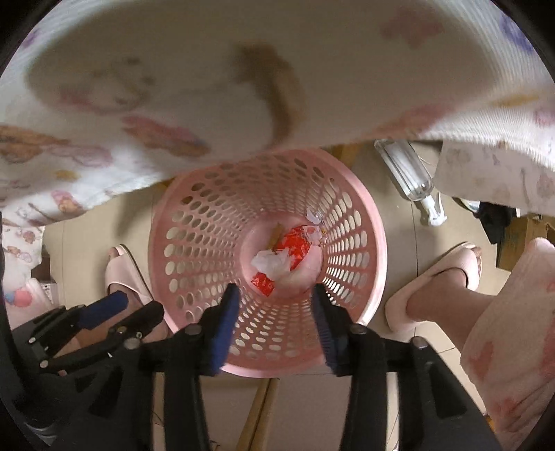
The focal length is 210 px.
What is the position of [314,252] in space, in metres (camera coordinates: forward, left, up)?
(0.371, -0.069, -0.033)

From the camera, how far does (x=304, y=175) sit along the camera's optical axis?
9.26 inches

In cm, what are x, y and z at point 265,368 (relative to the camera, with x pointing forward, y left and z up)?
(17.3, 1.0, -12.8)

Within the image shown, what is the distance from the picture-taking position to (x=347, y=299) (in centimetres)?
21.5

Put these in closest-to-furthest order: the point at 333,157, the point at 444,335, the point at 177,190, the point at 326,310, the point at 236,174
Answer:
the point at 326,310 < the point at 333,157 < the point at 177,190 < the point at 236,174 < the point at 444,335

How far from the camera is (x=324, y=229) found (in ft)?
1.072

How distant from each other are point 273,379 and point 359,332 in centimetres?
40.0

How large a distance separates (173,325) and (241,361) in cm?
8.0

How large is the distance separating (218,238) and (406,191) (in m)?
0.360

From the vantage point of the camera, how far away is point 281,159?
220mm

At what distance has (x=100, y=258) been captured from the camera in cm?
47.6

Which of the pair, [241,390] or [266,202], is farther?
[241,390]

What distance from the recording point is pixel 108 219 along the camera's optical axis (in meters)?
0.483

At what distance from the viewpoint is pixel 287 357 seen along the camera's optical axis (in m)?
0.189

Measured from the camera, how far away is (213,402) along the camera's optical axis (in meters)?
0.385

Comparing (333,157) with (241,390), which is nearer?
(333,157)

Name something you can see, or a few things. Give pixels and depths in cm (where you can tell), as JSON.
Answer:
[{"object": "printed white cloth", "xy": [173, 87]}, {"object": "crumpled white tissue", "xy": [272, 262], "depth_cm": 37.9}, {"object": "clear spray bottle", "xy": [409, 173]}, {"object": "tan scrap", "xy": [278, 232], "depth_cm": 38.9}, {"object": "red wrapper", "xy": [295, 245], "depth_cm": 36.9}, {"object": "pink perforated waste basket", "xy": [354, 222], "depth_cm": 21.2}]

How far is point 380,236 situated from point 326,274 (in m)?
0.191
